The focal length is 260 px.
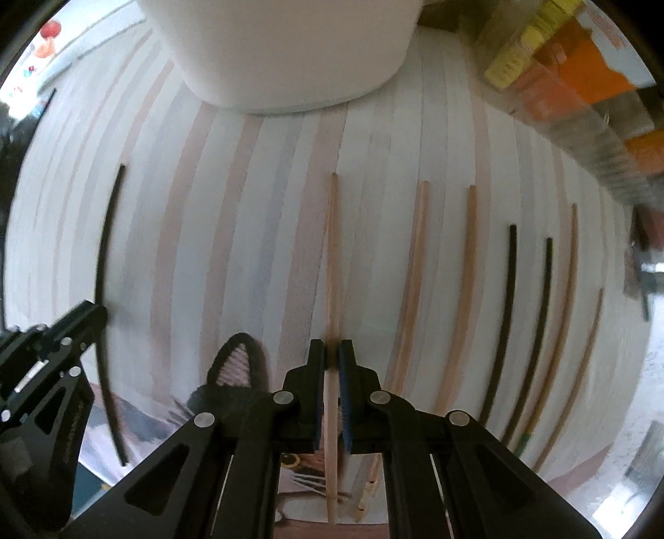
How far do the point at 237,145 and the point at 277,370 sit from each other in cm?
13.0

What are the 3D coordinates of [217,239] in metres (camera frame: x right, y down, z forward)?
(-0.062, -0.024, 0.129)

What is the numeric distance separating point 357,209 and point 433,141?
0.218 feet

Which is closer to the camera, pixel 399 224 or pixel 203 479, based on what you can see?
pixel 203 479

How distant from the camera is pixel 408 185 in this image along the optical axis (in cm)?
12.8

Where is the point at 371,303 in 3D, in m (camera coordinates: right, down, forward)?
(0.019, 0.010, 0.121)

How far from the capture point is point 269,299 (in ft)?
0.43

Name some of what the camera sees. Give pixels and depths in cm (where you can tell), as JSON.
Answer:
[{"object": "light wooden chopstick", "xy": [332, 257], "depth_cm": 12.9}, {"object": "striped cloth", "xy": [207, 249], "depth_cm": 12.9}, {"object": "white container", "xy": [281, 50]}]

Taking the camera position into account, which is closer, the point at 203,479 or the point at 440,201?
the point at 203,479

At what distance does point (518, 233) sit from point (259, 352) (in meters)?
0.17

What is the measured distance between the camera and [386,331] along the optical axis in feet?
0.39

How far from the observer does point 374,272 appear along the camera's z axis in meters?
0.12

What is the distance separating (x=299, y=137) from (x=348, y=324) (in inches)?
4.13

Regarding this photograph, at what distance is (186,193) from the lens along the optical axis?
0.417ft

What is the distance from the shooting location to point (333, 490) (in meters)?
0.13

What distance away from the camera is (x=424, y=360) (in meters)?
0.12

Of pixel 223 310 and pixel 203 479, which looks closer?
pixel 203 479

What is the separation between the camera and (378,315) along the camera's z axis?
0.392 feet
